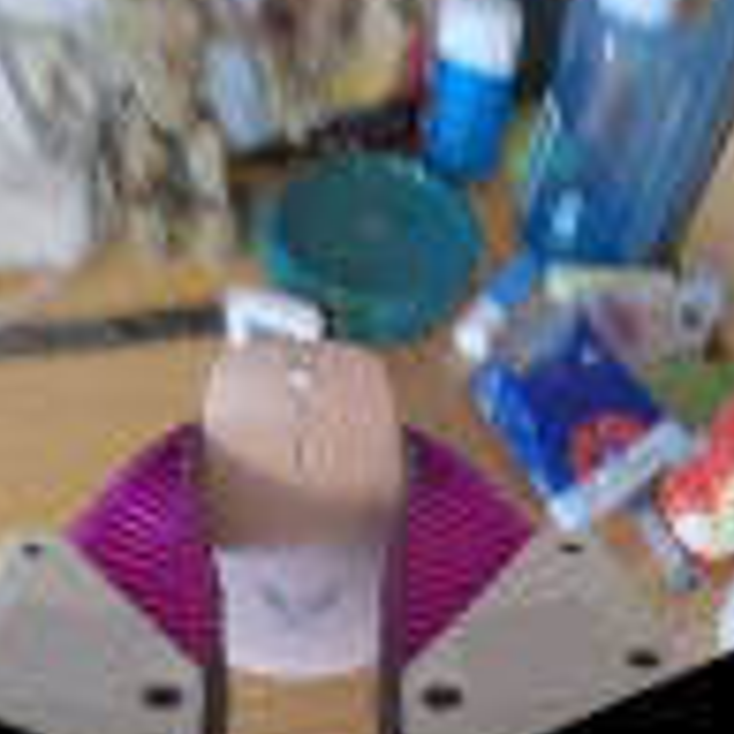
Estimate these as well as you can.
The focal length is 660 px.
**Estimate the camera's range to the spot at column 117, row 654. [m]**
Around 0.079 meters.

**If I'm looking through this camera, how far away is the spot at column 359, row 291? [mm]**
Its depth is about 339 millimeters.

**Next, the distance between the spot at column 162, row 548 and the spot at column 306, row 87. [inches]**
Around 13.2 inches, point to point.

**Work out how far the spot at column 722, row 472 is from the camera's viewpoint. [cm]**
Somewhere near 25.4 centimeters.

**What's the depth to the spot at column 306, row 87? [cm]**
Roughly 37.5 centimeters from the viewpoint.

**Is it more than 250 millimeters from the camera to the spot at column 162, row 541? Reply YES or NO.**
NO

